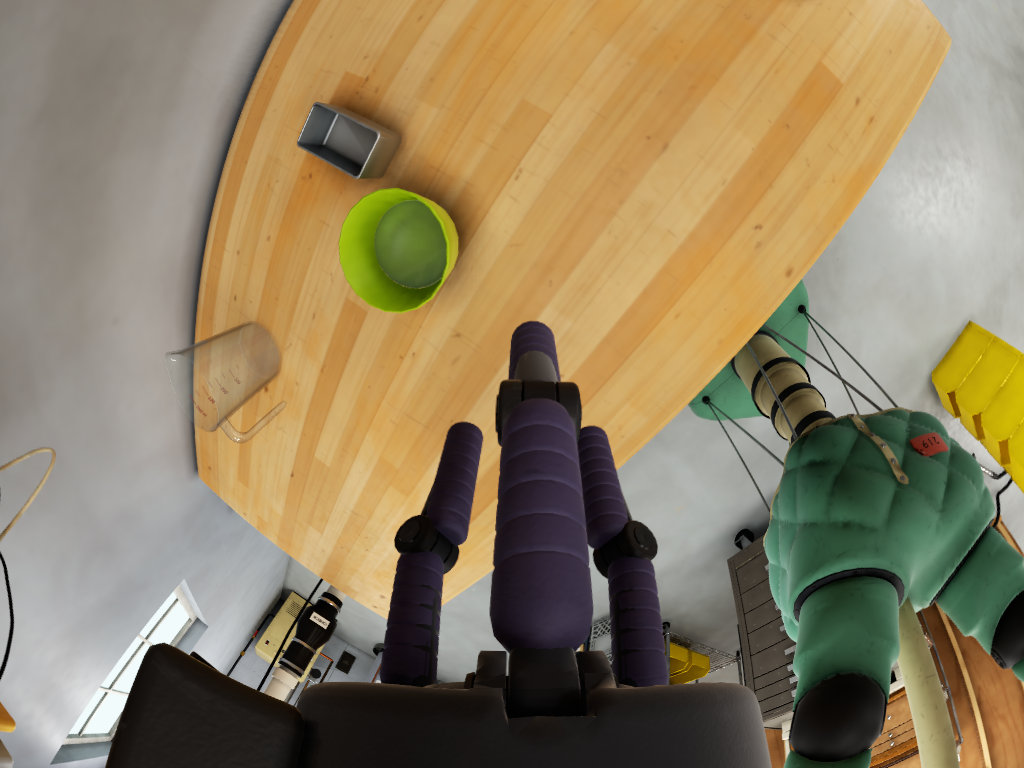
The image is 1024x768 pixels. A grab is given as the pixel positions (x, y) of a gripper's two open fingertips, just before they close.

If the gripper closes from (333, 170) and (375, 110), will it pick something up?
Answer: Yes

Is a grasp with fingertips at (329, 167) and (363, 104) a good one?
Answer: Yes

